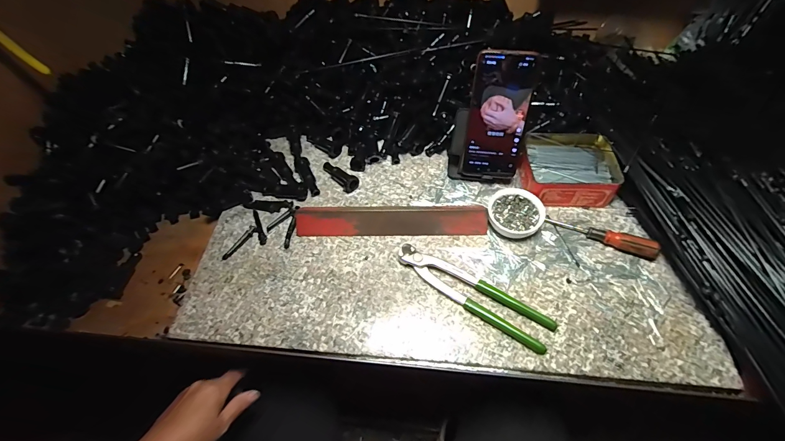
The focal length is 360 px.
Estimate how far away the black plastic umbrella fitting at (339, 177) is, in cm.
54.8
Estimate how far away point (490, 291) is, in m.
0.43
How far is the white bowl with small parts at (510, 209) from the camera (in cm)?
48.9
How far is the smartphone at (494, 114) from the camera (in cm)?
48.5
